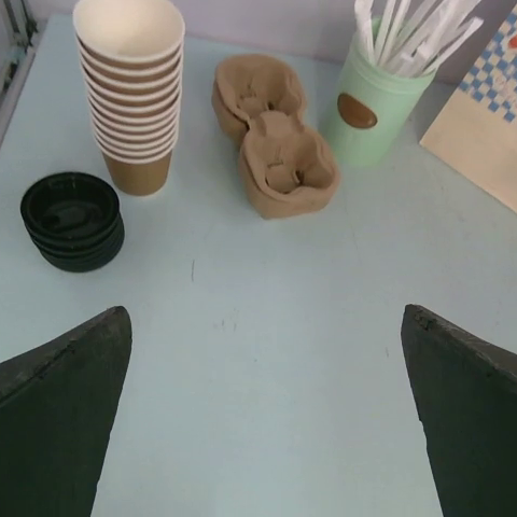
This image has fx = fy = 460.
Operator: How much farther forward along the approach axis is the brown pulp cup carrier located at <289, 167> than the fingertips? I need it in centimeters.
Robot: ~36.9 cm
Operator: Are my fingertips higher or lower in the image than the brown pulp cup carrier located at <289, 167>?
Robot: lower
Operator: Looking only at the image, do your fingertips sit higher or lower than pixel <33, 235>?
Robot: lower
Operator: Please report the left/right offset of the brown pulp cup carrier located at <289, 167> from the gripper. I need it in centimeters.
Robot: right by 2.6 cm
